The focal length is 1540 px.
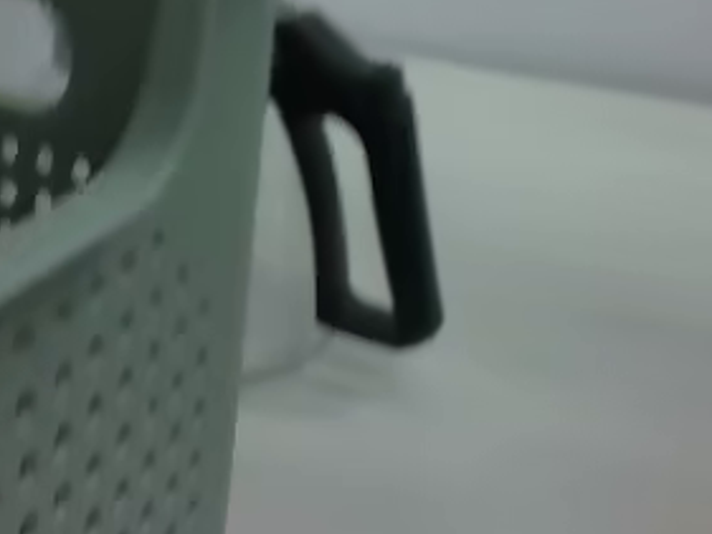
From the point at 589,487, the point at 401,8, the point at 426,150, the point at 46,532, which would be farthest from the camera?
the point at 401,8

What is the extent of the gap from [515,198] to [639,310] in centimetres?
11.2

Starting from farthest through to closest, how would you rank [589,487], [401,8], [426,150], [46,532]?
[401,8], [426,150], [589,487], [46,532]

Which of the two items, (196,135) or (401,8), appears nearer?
(196,135)

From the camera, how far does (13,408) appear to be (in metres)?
0.210

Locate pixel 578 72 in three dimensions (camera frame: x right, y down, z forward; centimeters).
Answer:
(12.2, -10.8, 85.9)

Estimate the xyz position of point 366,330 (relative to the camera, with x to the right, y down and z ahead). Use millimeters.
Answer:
(3, 20, 493)

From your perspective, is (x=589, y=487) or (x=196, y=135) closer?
(x=196, y=135)

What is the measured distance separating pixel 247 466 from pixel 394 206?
0.089 meters

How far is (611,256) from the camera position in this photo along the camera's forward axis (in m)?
0.626

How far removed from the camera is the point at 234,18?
244mm

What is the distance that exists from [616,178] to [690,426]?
0.228 metres

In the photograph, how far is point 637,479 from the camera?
1.545 feet

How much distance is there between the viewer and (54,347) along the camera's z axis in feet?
0.714

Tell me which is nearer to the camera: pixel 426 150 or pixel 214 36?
pixel 214 36

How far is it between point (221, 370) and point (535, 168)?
44.7cm

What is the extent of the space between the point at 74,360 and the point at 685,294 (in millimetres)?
407

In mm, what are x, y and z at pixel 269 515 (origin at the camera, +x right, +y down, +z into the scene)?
(-24, 69, 433)

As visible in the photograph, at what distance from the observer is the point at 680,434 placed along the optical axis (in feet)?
1.633

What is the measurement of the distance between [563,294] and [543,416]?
98mm

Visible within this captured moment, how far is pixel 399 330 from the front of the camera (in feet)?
1.593

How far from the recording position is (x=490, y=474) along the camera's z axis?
18.28 inches

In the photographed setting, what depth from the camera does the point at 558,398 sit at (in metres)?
0.512
